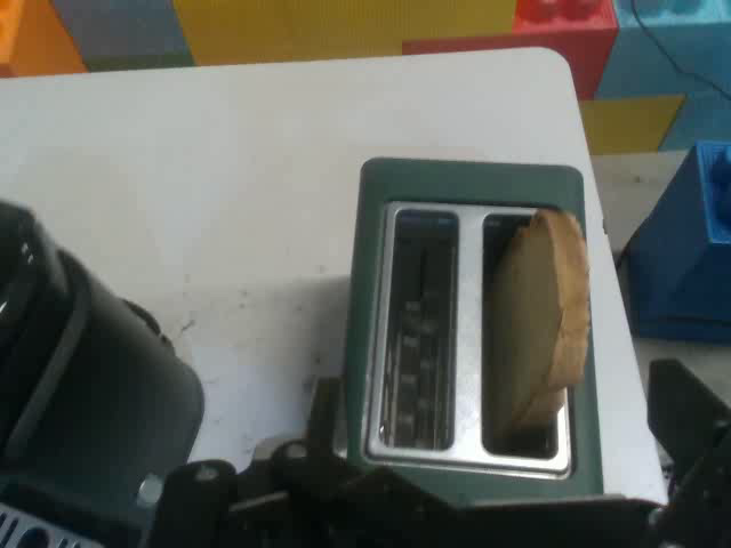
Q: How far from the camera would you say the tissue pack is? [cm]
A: not in this picture
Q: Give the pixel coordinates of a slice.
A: column 548, row 319
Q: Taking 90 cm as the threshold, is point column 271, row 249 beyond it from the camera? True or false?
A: false
